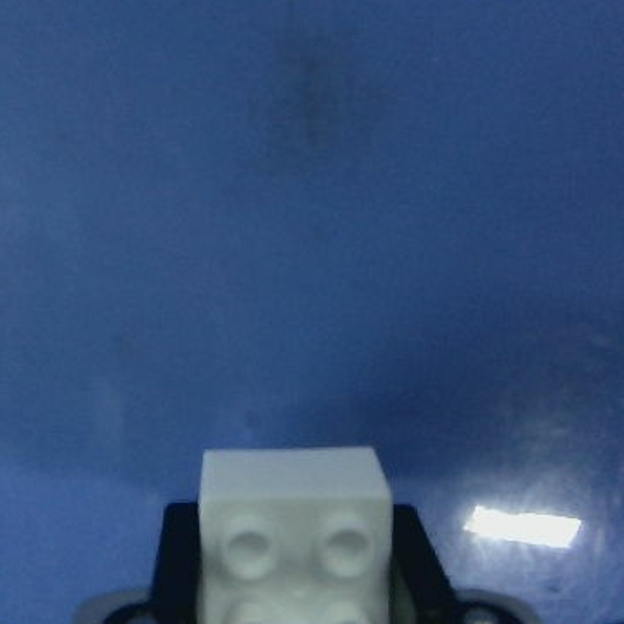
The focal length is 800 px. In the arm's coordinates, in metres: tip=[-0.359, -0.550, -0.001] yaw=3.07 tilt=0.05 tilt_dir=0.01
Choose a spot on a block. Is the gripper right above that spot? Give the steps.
Block: pixel (293, 519)
Spot straight below the gripper: (297, 545)
Error right in the image ≈ -0.001 m
Error up in the image ≈ 0.016 m
Image right, in the arm's axes = (cos(yaw), sin(yaw)) = (cos(3.07), sin(3.07)) = (-0.997, 0.072)
Image up, in the arm's axes = (-sin(yaw), cos(yaw)) = (-0.072, -0.997)
Move = error right × image right + error up × image up = -0.001 × (-0.997, 0.072) + 0.016 × (-0.072, -0.997) = (0.000, -0.016) m
Goal = tip + move = (-0.359, -0.550) + (0.000, -0.016) = (-0.359, -0.566) m
Distance to move = √(0.000² + (-0.016)²) = 0.016 m
Lined up (within 0.02 m)? 0.016 < 0.02, so yes
